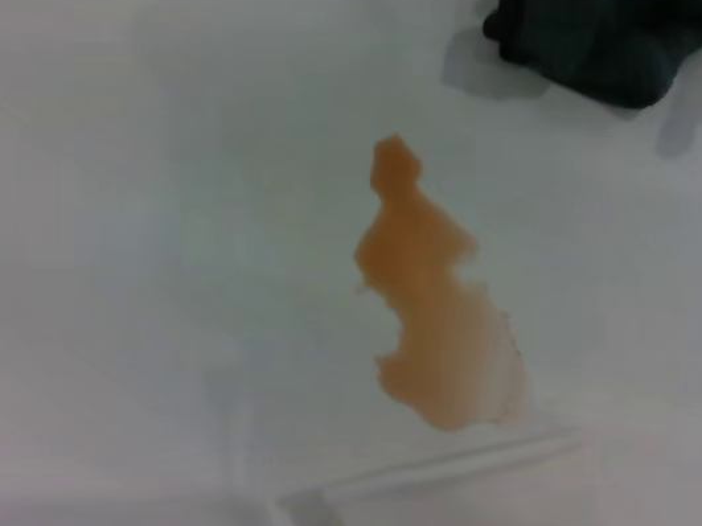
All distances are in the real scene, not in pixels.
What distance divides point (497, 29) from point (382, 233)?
8.5cm

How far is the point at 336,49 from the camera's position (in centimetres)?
32.2

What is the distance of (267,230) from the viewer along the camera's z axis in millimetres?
286

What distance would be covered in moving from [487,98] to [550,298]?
0.281 feet

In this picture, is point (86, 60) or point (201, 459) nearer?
point (201, 459)

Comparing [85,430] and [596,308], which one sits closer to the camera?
[85,430]

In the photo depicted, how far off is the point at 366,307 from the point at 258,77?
103 mm

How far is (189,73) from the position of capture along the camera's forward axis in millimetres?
309

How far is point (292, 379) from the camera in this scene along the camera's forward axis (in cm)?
26.5

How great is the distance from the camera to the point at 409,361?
272 millimetres

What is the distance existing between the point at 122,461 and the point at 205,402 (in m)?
0.031

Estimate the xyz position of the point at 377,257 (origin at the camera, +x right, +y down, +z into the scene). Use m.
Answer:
(0.009, -0.002, 0.287)

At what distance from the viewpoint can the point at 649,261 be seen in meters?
0.299

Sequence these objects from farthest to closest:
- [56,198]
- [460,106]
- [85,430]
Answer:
[460,106], [56,198], [85,430]

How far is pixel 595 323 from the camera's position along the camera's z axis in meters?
0.286

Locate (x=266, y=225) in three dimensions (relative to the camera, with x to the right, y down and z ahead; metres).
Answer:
(-0.030, -0.014, 0.286)

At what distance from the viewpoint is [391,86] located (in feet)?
1.041

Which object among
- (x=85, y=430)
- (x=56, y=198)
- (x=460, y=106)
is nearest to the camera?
(x=85, y=430)

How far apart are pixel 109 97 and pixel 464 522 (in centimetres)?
19.6

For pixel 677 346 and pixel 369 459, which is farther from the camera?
pixel 677 346

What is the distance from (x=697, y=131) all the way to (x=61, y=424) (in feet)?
0.852

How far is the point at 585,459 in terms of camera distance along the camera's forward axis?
0.266 metres

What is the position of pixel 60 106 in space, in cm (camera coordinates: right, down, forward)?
(-10.8, -5.8, 29.6)
